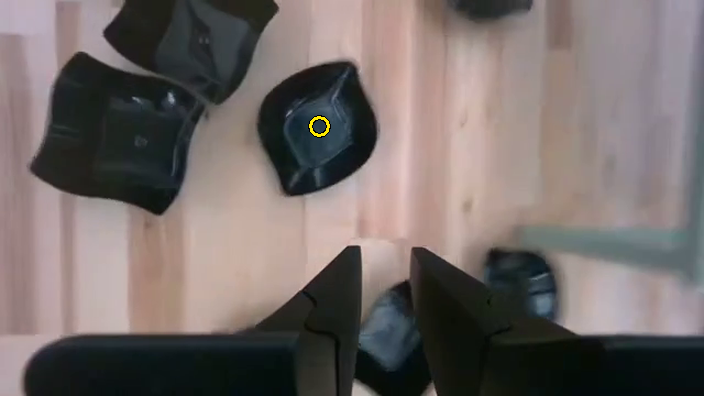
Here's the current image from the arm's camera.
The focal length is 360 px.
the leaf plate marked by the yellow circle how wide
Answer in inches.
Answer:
3.4 in.
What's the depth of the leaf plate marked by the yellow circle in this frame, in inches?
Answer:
10.7 in.
